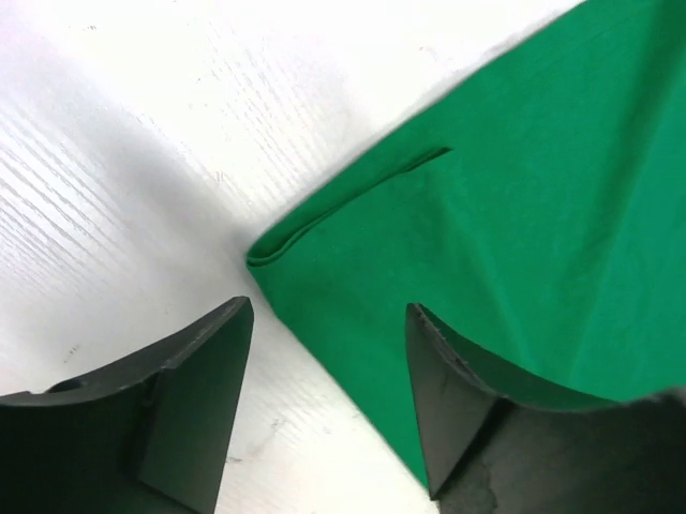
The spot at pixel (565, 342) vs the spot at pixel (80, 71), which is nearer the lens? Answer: The spot at pixel (80, 71) is the nearer one.
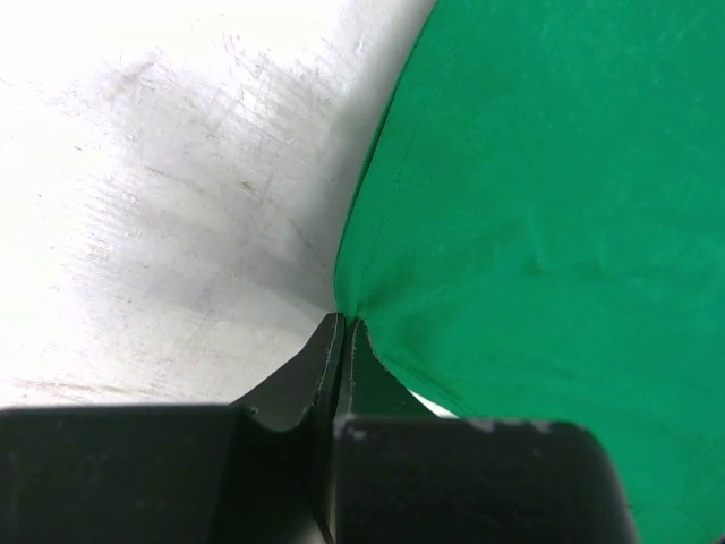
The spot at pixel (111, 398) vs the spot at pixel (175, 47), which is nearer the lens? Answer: The spot at pixel (175, 47) is the nearer one.
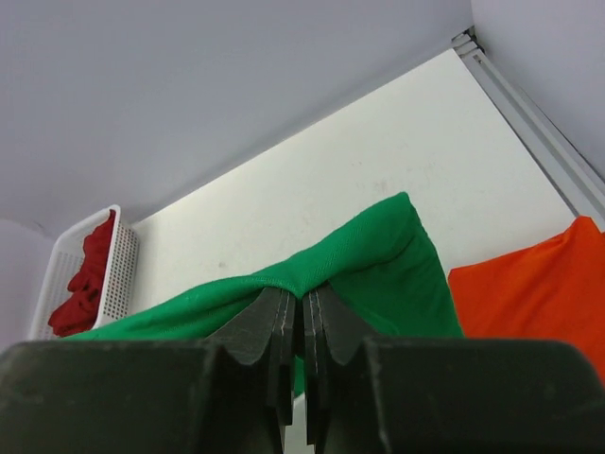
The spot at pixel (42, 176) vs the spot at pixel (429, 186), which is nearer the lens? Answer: The spot at pixel (429, 186) is the nearer one.
